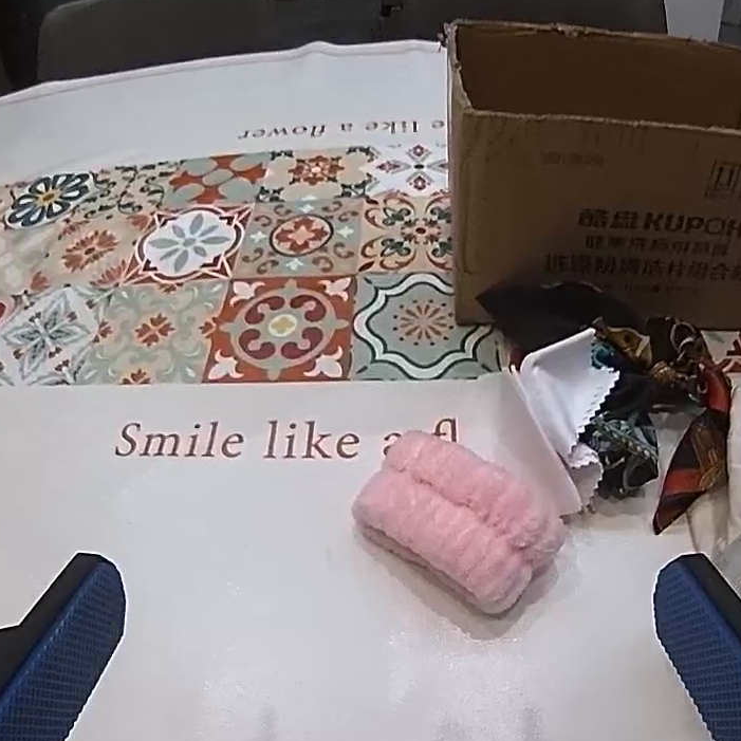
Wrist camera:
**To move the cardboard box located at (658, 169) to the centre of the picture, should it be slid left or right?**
left

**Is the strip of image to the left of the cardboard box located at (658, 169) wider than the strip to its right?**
yes

